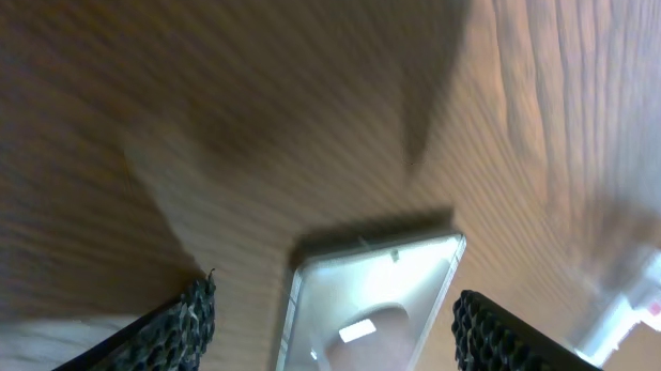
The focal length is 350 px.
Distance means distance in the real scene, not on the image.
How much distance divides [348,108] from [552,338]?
434 mm

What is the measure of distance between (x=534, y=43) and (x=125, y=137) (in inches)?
5.44

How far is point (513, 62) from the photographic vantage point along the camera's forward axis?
0.416 ft

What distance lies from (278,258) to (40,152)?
6.3cm

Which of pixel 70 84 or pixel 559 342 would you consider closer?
pixel 70 84

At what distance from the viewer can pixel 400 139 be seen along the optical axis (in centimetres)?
11.2

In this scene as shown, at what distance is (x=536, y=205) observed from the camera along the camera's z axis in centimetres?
19.7

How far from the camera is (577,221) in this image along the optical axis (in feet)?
0.82

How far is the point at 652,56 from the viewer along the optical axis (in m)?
0.19

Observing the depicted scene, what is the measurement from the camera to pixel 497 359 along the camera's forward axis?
7.5 cm

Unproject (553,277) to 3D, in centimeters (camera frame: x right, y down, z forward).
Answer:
(18.2, 7.5, 28.0)

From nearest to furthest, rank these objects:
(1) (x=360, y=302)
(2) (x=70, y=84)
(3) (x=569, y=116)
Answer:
(2) (x=70, y=84) → (1) (x=360, y=302) → (3) (x=569, y=116)

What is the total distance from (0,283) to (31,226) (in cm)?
1.4

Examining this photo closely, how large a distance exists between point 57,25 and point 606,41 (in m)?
0.20

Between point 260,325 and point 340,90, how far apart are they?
8.0 centimetres

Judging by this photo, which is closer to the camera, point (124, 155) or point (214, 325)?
point (124, 155)

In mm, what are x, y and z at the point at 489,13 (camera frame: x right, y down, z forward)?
(50, -54, 109)

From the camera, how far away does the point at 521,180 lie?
17.2 centimetres

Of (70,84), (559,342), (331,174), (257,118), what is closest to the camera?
(70,84)

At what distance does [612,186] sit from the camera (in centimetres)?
26.2

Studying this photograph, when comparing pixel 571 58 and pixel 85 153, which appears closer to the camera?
pixel 85 153

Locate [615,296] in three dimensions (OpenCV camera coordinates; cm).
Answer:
(42.1, 16.4, 50.4)

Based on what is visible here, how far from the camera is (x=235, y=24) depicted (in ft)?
0.23
